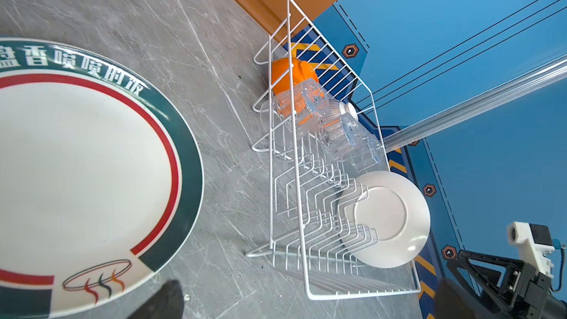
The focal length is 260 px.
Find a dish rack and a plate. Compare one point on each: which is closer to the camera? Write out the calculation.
Dish rack: at (321, 259), depth ≈ 45.4 cm
Plate: at (77, 164), depth ≈ 22.4 cm
Comparison: 22.4 < 45.4
Closer: plate
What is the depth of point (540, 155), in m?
0.755
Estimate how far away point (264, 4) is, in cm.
58.8
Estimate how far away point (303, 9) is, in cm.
60.3
